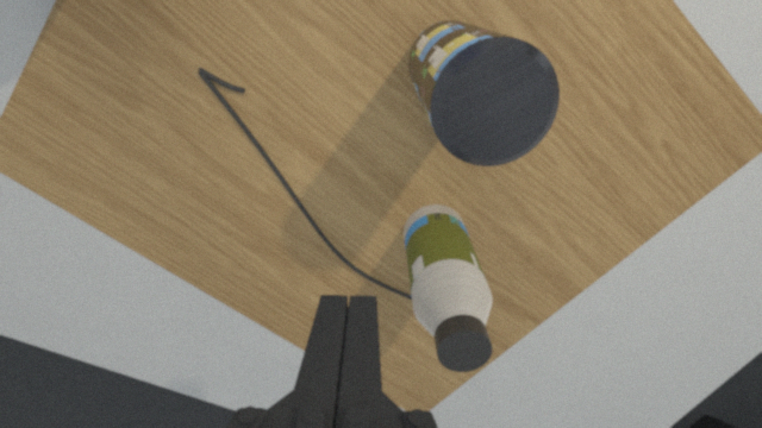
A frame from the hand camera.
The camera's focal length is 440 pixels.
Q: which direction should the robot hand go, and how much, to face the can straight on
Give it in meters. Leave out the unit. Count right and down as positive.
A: 0.052, -0.069
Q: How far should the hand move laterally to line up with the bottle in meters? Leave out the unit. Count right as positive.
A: 0.050
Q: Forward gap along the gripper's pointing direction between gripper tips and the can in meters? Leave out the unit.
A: 0.053
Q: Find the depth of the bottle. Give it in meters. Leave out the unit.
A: 0.254
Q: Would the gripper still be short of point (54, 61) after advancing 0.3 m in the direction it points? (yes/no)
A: No.
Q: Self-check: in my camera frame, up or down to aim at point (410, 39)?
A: up
